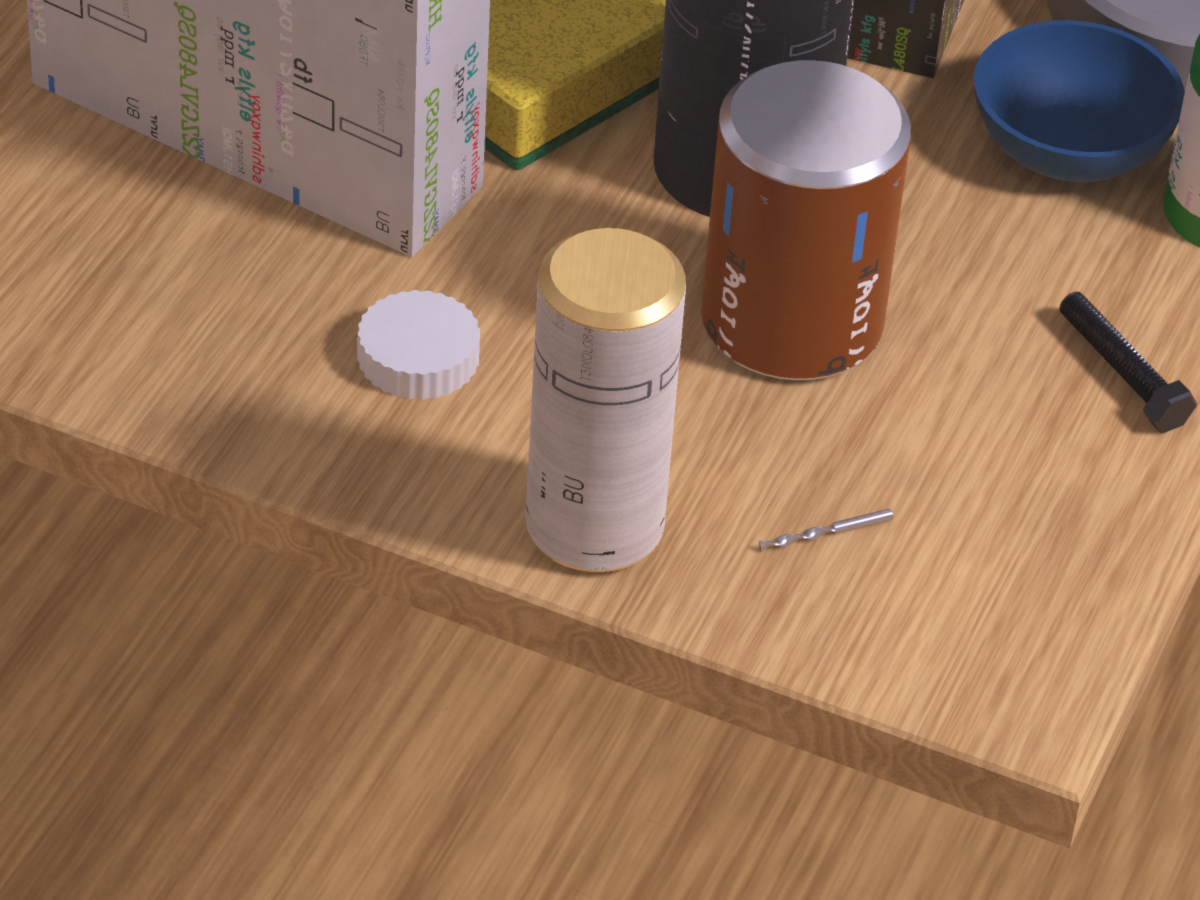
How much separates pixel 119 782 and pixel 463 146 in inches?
36.13

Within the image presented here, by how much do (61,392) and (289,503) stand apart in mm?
108

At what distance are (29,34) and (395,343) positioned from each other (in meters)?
0.230

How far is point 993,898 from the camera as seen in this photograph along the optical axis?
94.44 inches

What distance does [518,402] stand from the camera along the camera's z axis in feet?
5.090

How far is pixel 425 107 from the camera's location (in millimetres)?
1558

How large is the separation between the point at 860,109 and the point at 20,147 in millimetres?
365

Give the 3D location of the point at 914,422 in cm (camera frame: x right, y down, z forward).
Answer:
(12.4, -1.1, 155.5)

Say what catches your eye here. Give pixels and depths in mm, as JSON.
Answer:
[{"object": "cap", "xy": [418, 344], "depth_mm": 1552}, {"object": "bowl", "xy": [1077, 99], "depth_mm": 1691}]

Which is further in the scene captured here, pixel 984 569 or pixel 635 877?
pixel 635 877

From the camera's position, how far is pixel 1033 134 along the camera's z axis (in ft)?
5.498

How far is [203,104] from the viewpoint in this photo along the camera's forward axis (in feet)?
5.312

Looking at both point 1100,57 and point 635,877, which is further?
point 635,877

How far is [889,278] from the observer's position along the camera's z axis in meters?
1.558

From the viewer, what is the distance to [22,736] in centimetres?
245.1

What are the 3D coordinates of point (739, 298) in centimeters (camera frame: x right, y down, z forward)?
(5.5, -5.9, 154.4)

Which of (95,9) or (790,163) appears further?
(95,9)

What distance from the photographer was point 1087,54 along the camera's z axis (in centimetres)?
169.0
